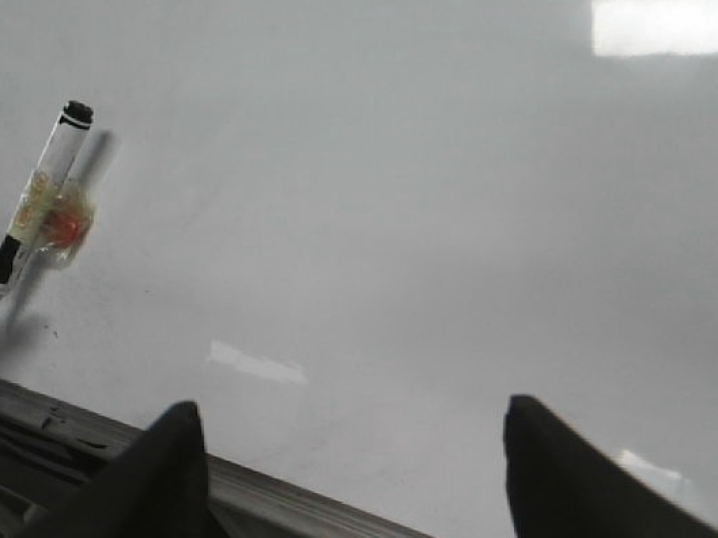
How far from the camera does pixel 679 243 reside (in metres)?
0.238

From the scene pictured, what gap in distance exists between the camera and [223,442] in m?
0.317

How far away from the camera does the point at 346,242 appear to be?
296 mm

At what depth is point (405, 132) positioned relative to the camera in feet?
0.941

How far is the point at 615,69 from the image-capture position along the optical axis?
0.251m

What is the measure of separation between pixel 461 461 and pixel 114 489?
8.05 inches

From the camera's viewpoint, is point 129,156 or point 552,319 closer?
point 552,319

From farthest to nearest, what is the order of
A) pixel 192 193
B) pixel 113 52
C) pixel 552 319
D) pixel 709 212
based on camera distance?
pixel 113 52, pixel 192 193, pixel 552 319, pixel 709 212

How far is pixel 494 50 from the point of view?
272 mm

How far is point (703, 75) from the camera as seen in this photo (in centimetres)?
23.8

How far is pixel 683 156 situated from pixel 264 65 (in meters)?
0.191

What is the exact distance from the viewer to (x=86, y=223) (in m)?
0.370

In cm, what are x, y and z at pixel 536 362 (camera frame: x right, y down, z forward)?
(6.9, 3.6, 25.8)

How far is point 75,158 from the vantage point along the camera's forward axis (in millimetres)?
357

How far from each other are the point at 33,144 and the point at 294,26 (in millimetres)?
184

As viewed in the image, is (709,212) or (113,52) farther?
(113,52)

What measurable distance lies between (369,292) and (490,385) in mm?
64

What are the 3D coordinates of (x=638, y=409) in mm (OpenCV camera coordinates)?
(101, 51, 242)

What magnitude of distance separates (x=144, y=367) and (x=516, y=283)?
0.641 feet

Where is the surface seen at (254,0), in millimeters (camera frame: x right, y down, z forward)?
(-51, -132, 327)

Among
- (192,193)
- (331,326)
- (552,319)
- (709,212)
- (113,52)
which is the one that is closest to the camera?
(709,212)

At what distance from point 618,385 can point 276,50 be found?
21.3 cm

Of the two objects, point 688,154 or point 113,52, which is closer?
point 688,154
